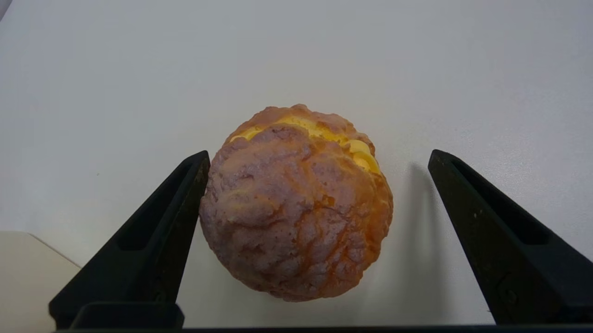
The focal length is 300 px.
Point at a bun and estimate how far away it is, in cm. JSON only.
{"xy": [296, 203], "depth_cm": 8.4}
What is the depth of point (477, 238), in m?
0.091
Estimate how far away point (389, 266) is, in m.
0.133
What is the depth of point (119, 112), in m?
0.186
